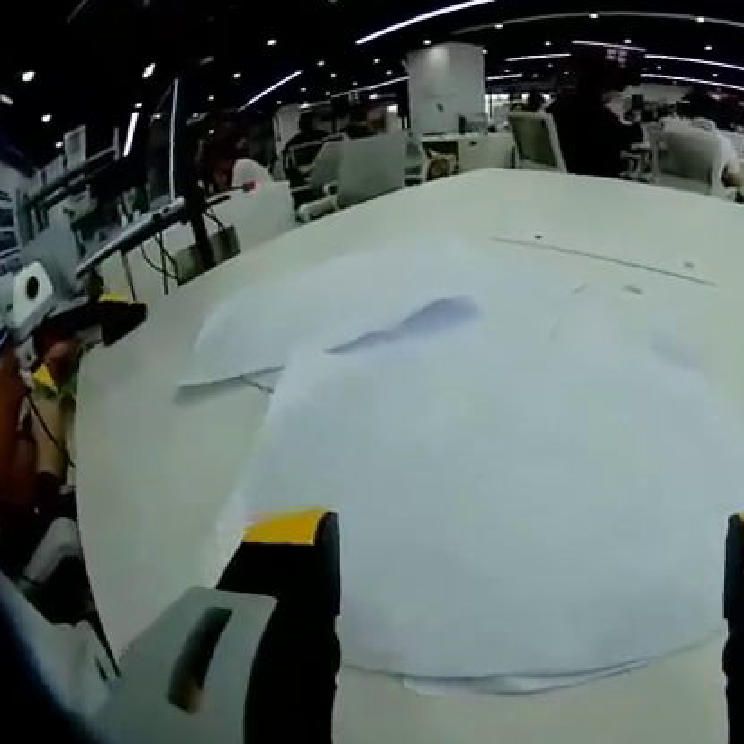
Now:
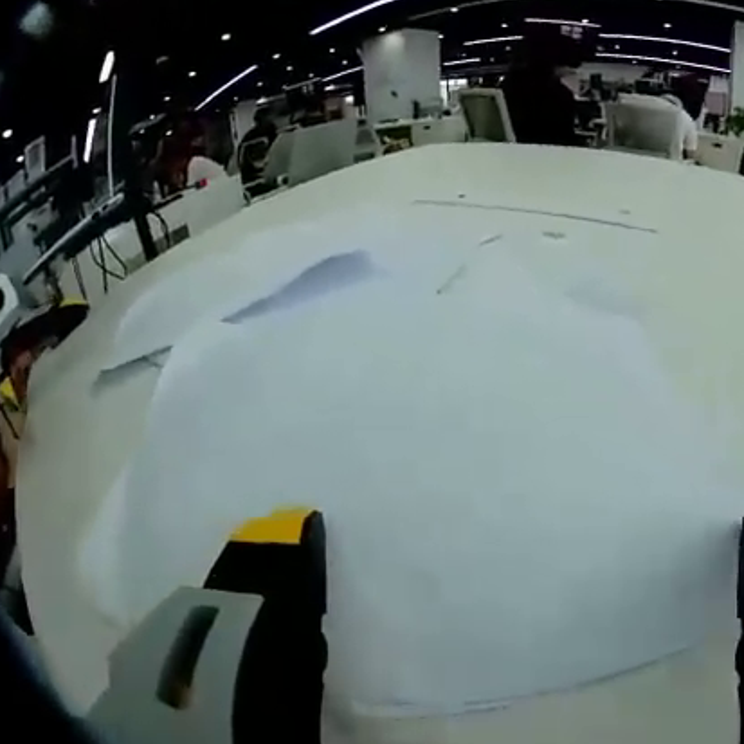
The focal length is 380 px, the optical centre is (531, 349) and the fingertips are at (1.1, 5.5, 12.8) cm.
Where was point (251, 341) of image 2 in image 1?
[368, 375]
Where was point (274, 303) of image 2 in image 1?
[380, 338]
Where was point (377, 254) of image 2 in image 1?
[480, 299]
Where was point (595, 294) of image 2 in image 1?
[674, 347]
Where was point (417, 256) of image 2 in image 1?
[516, 302]
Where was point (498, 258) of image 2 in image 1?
[585, 306]
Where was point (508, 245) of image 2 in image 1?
[593, 293]
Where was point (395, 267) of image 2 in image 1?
[497, 312]
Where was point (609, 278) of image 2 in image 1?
[684, 331]
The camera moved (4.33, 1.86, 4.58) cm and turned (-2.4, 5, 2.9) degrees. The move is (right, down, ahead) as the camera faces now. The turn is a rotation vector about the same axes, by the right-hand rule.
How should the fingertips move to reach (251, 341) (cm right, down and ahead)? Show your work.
In image 1: (368, 375)
Lens distortion: too large to triangulate
Estimated depth ≈ 19.5 cm
Right of the camera ≈ -18.0 cm
Down from the camera ≈ -0.5 cm
From the fingertips = (right, down, depth) - fingertips = (-18.0, -0.5, 19.5) - (1.1, 5.5, 12.8) = (-19.1, -6.0, 6.7) cm
Between the fingers? no
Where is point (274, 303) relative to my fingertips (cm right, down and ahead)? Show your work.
In image 1: (380, 338)
Lens distortion: too large to triangulate
Estimated depth ≈ 23.3 cm
Right of the camera ≈ -19.0 cm
Down from the camera ≈ -3.4 cm
From the fingertips = (right, down, depth) - fingertips = (-19.0, -3.4, 23.3) - (1.1, 5.5, 12.8) = (-20.1, -8.9, 10.5) cm
Between the fingers? no
